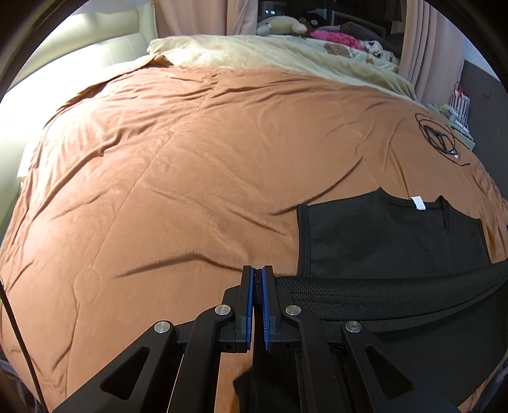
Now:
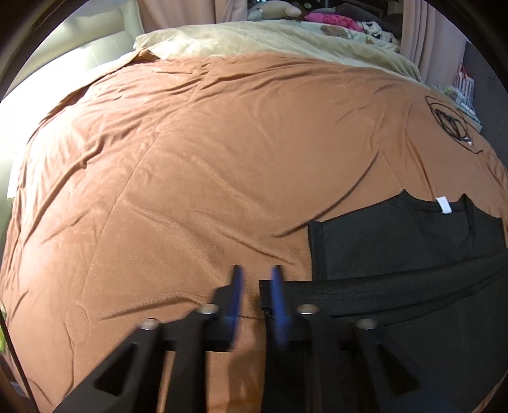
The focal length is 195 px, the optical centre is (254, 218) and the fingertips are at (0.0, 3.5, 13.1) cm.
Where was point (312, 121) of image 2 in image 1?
[307, 131]
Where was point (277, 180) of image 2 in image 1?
[274, 174]
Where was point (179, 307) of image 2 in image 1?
[190, 264]
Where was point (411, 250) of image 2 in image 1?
[384, 232]
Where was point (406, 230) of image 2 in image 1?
[379, 217]
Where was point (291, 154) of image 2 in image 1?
[287, 156]
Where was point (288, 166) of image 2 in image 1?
[284, 165]
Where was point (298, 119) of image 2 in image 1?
[295, 129]
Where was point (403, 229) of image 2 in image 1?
[376, 216]
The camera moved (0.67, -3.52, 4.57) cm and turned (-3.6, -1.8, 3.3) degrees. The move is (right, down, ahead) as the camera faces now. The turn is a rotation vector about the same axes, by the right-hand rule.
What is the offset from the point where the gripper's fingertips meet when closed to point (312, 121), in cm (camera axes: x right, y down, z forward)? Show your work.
In image 1: (307, 131)
Lens distortion: too large to triangulate
Estimated depth ≈ 26.8 cm
Right of the camera ≈ 9.1 cm
Down from the camera ≈ -15.1 cm
Offset = (right, down, depth) - fingertips = (9.1, -15.1, 26.8) - (0.0, 3.5, 13.1) = (9.1, -18.6, 13.7) cm
Between the fingers? no
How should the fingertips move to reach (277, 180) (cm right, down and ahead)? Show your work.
In image 1: (274, 174)
Lens distortion: small
Without the rotation = (274, 174) rotated by (3.6, 1.8, -3.3) degrees = (278, 159)
Shift in y = 159 - 180 = -21 px
Pixels from centre = 159 - 218 = -59 px
Depth = (focal length · move down - pixels from centre · move ahead) / shift = (195 · (-3.52) - (-59) · 4.57) / (-21) = (-686.4 - (-269.63)) / (-21) = -416.77 / (-21) = 19.8 cm
Right of the camera = (x - centre x) · depth / focal length = (277 - 254) · 19.8 / 195 = 2.3 cm
Down from the camera = (y - centre y) · depth / focal length = (180 - 218) · 19.8 / 195 = -3.9 cm
Offset = (right, down, depth) - fingertips = (2.3, -3.9, 19.8) - (0.0, 3.5, 13.1) = (2.3, -7.4, 6.7) cm
Between the fingers? no
